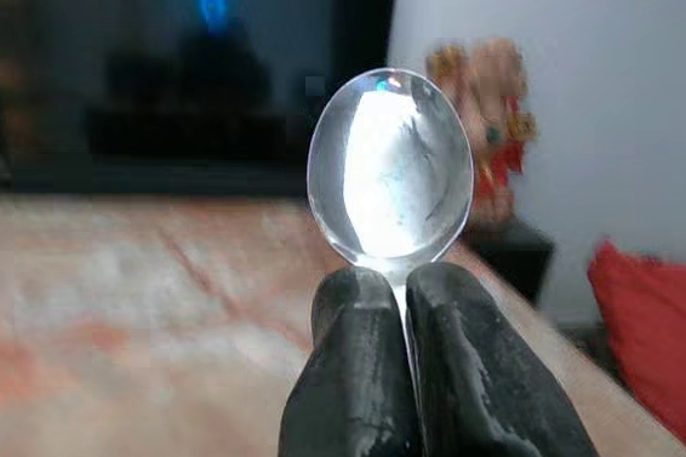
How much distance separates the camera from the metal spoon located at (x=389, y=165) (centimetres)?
About 11.8 cm.
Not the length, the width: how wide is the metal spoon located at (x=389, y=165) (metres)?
About 0.043 m.
